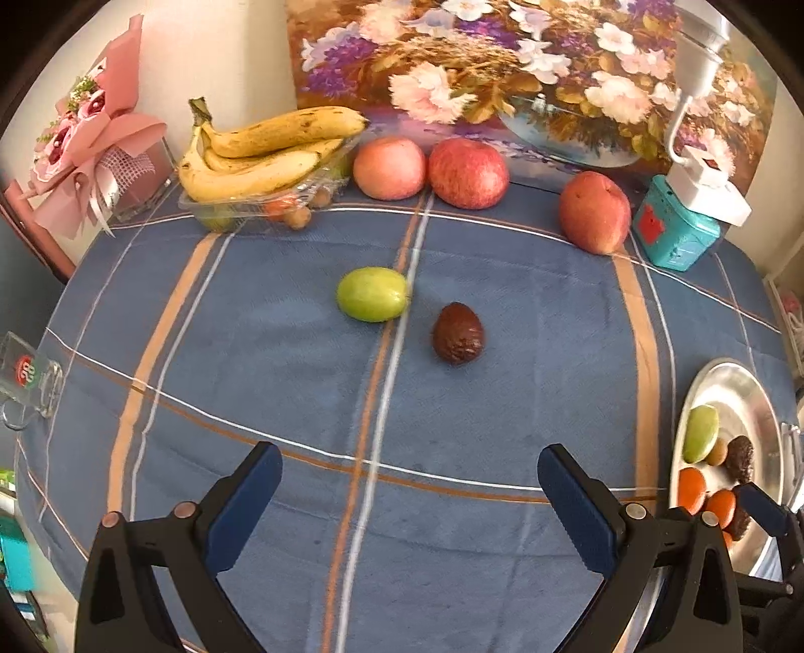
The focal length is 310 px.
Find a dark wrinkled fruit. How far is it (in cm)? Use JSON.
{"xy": [459, 336], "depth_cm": 18.7}
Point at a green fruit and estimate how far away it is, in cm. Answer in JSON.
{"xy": [370, 293], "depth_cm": 19.8}
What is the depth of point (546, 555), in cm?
14.9
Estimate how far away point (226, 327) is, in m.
0.222
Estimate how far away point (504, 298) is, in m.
0.222
